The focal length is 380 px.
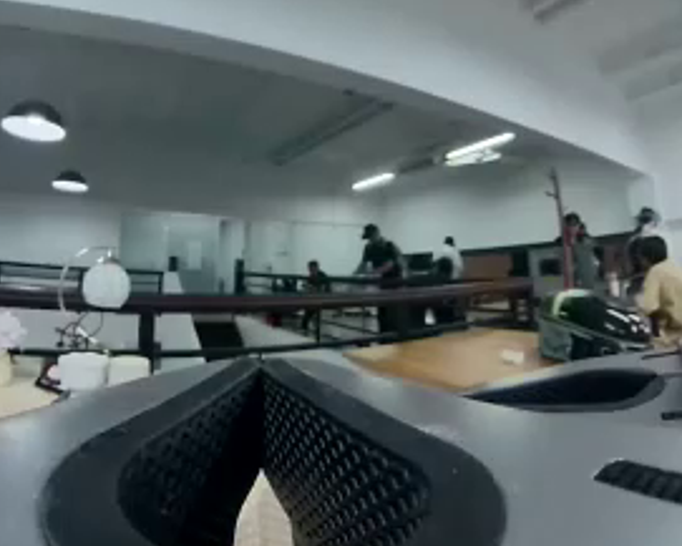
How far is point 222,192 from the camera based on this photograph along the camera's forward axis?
573.7 cm

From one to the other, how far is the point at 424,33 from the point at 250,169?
4.242 m

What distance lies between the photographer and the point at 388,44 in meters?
2.011

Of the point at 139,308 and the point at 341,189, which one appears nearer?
the point at 139,308

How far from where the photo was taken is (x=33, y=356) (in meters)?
1.079

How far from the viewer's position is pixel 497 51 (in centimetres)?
270.4

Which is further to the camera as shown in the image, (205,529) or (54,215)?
(54,215)

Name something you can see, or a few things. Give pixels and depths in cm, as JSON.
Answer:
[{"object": "cups", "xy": [69, 373], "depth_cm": 64.4}]

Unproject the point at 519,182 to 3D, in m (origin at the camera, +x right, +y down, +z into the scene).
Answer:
(2.840, -1.306, 5.840)

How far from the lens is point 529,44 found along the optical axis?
3.065 m

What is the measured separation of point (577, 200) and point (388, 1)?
4618 mm

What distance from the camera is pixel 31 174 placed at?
411.4cm

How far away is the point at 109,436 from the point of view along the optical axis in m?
0.066

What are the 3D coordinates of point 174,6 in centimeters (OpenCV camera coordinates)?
(-70.1, -116.3, 129.1)

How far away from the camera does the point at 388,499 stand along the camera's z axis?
0.072m

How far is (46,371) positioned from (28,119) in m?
2.349

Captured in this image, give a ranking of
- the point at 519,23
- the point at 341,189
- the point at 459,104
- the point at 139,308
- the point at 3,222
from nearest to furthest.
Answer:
the point at 139,308 → the point at 459,104 → the point at 519,23 → the point at 3,222 → the point at 341,189

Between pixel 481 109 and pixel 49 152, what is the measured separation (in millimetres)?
5385
